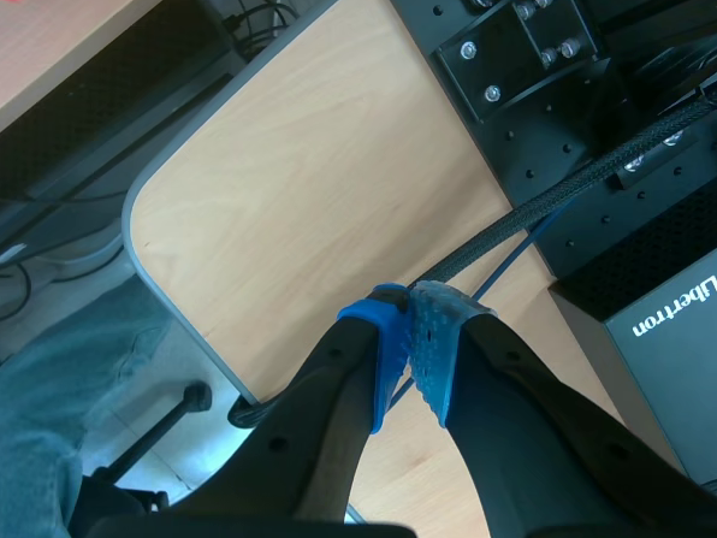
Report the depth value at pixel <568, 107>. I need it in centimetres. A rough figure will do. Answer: Approx. 31 centimetres
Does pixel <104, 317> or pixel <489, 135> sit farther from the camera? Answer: Pixel <104, 317>
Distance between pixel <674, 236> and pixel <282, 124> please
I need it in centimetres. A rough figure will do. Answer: Approx. 27 centimetres
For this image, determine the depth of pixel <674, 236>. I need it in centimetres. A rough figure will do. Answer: Approx. 30 centimetres
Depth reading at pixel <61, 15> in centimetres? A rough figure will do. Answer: Approx. 30 centimetres
